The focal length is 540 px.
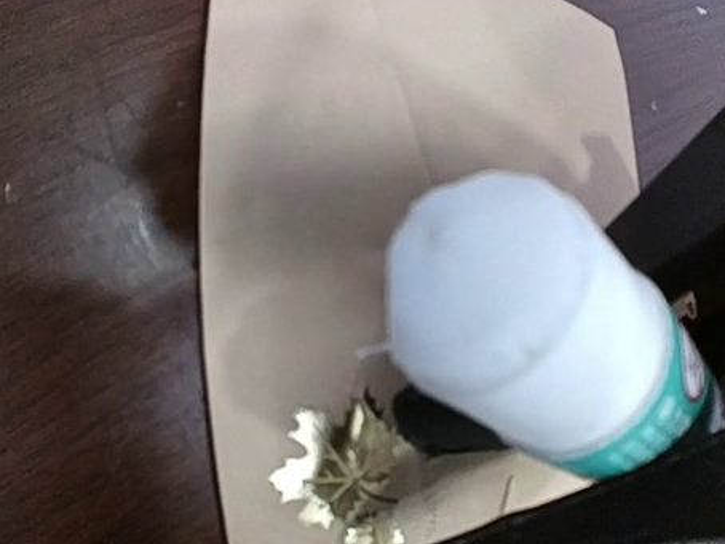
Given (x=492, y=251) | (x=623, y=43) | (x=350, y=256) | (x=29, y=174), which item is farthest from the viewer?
(x=623, y=43)

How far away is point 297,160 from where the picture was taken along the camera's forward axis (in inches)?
3.43

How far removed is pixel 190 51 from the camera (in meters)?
0.080

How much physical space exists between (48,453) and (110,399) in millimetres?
13

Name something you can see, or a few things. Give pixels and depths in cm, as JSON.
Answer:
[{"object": "small gold leaf ornament", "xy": [337, 474], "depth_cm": 8.6}]

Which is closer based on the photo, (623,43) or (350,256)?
(350,256)

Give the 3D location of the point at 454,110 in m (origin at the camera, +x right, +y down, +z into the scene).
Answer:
(0.018, -0.032, 0.103)

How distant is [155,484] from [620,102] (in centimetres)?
14.0

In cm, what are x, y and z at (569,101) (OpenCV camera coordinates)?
(4.9, -4.3, 12.0)

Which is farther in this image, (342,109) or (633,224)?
(342,109)

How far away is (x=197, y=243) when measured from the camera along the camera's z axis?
0.079 metres

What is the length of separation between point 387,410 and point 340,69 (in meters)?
0.061

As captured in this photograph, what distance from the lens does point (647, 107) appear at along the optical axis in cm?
13.8

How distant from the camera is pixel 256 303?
0.082m

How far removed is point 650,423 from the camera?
0.047 m

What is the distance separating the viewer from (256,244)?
0.083m

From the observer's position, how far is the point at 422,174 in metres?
0.098
